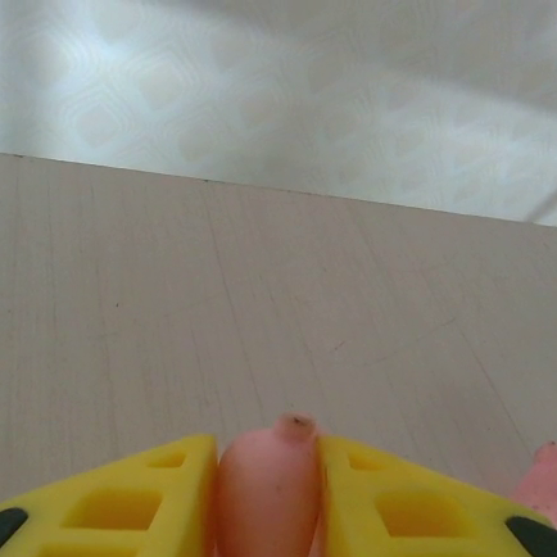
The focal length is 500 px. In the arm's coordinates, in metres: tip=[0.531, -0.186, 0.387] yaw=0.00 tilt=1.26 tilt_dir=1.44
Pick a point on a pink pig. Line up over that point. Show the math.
Pink pig: at (265, 515)
Spot straight below the gripper: (267, 462)
Offset right in the image ≈ -0.003 m
Offset up in the image ≈ -0.013 m
Image right, in the arm's axes = (cos(yaw), sin(yaw)) = (cos(0.00), sin(0.00)) = (1.000, 0.000)
Image up, in the arm's axes = (-sin(yaw), cos(yaw)) = (0.000, 1.000)
Move = offset right × image right + offset up × image up = -0.003 × (1.000, 0.000) + (-0.013) × (0.000, 1.000) = (-0.003, -0.013) m
Target = tip + move = (0.531, -0.186) + (-0.003, -0.013) = (0.528, -0.199) m
Distance to move = √((-0.003)² + (-0.013)²) = 0.013 m
Already lined up (within 0.02 m)? 0.013 < 0.02, so yes
